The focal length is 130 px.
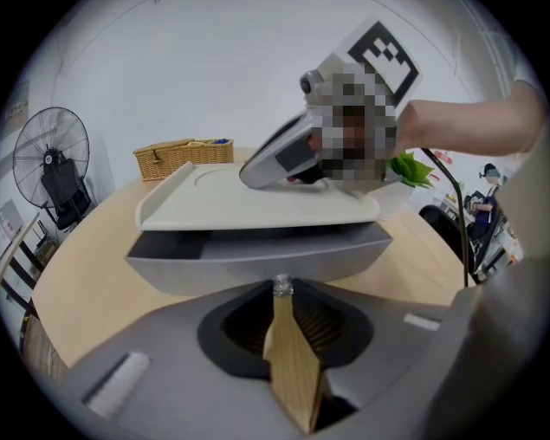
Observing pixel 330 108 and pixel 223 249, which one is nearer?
pixel 330 108

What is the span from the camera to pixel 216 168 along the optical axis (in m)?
0.181

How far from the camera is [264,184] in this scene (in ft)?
0.429

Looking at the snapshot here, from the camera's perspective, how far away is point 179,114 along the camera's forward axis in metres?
0.582

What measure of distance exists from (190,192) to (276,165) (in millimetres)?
93

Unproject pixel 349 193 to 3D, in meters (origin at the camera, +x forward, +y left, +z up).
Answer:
(0.159, -0.100, 0.036)

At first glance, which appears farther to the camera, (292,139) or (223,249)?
(223,249)

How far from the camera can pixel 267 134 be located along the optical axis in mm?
709

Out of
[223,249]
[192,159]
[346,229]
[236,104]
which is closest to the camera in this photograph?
[223,249]

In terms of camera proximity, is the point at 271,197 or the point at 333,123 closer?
the point at 333,123

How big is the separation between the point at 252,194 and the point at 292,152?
5.8 cm

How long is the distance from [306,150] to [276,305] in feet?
0.452

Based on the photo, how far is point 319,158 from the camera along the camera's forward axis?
10.1 centimetres

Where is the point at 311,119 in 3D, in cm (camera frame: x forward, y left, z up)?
(8.5, -2.8, 7.9)

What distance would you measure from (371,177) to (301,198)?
0.078 m

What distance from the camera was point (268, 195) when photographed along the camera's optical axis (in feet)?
0.439

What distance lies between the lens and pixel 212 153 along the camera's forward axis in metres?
0.302

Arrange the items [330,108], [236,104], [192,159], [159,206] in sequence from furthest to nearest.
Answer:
[236,104], [192,159], [159,206], [330,108]

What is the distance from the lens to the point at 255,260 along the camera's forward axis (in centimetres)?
9.1

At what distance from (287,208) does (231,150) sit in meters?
0.336

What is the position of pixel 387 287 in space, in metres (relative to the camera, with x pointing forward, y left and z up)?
(0.130, -0.150, -0.091)

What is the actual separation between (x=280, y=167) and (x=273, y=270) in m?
0.087

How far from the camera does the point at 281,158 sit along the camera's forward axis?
0.103 m
